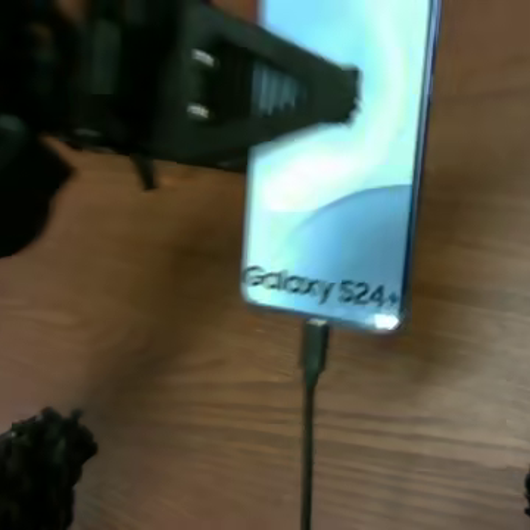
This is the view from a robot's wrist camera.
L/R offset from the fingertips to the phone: right by 0.7 centimetres
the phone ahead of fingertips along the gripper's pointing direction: 11.8 centimetres
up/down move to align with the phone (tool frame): up by 1.4 centimetres
